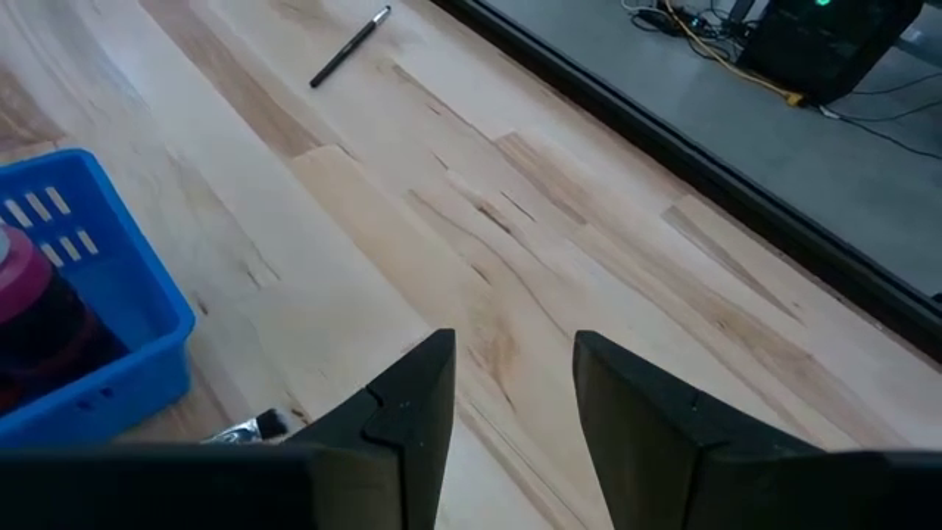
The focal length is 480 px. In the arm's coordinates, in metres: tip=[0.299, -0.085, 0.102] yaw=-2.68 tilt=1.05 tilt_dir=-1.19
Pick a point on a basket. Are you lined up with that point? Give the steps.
Basket: at (64, 205)
Spot straight below the gripper: (458, 490)
Gap right in the picture ≈ -0.184 m
Gap up in the picture ≈ 0.101 m
Picture right, in the arm's axes = (cos(yaw), sin(yaw)) = (cos(-2.68), sin(-2.68)) = (-0.895, -0.445)
Picture up, in the arm's axes = (-sin(yaw), cos(yaw)) = (0.445, -0.895)
Move = gap right × picture right + gap up × picture up = -0.184 × (-0.895, -0.445) + 0.101 × (0.445, -0.895) = (0.210, -0.009) m
Target = tip + move = (0.299, -0.085) + (0.210, -0.009) = (0.509, -0.094) m
Length of the move = √(0.210² + (-0.009)²) = 0.210 m
Lined up (within 0.02 m)? 0.210 ≥ 0.02, so no
